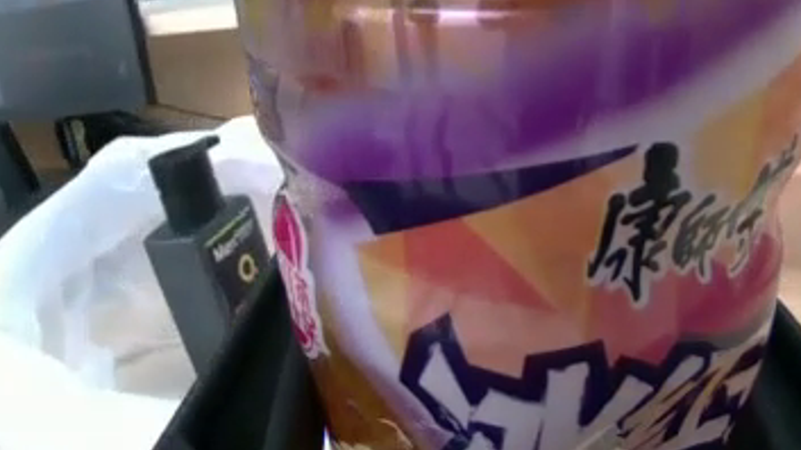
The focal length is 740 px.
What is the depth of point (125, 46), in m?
0.675
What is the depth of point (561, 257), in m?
0.065
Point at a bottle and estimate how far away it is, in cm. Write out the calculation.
Position in the image: (205, 246)
Edges: (155, 274), (258, 234)
Size in the image = √((258 − 155)² + (274 − 234)²) = 110 px
True size ≈ 6.0 cm
Depth = focal length × true size / size in the image = 740 × 6.0 / 110 = 40.4 cm
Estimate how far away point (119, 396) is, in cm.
38.5
